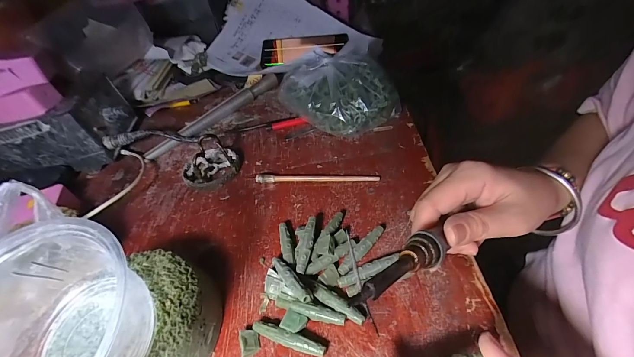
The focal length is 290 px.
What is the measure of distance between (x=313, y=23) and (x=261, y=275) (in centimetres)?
47.3

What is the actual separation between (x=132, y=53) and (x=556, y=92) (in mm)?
1856

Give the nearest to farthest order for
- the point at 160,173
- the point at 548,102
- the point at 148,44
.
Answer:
the point at 160,173
the point at 148,44
the point at 548,102

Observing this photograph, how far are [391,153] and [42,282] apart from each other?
0.328 metres

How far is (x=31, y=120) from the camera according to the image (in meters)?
0.342

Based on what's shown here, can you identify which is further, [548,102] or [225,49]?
[548,102]

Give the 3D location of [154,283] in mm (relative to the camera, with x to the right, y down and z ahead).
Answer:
(-120, 77, 212)

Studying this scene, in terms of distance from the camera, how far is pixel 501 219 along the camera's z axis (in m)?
0.198

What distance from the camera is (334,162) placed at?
0.352m

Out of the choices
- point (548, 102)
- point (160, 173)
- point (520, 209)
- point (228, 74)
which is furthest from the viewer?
point (548, 102)

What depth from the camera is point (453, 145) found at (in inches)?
59.41

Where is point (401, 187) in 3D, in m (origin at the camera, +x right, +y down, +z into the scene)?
(0.091, 0.010, 0.309)

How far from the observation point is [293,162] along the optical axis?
0.359 metres

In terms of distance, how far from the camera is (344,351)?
0.204 metres

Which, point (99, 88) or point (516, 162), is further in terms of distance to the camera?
point (516, 162)

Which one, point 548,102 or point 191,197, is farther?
point 548,102

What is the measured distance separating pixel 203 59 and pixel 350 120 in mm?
350

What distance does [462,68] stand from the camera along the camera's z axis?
171.9 cm

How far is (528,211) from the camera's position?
0.202 metres

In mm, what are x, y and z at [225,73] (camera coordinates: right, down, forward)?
(-173, -198, 545)

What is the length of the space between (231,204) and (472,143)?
1.502 m

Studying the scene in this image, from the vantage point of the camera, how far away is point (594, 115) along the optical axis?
0.325 m

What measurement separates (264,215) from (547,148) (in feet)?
5.818
